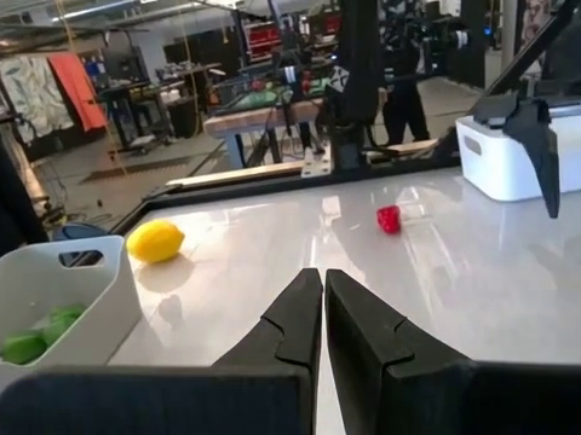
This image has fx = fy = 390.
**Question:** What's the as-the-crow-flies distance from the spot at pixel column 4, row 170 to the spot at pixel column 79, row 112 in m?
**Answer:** 2.34 m.

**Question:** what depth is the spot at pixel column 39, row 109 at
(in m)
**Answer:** 4.17 m.

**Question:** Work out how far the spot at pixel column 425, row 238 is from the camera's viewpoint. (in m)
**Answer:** 0.43 m.

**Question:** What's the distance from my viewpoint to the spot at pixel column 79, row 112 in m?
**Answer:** 4.51 m.

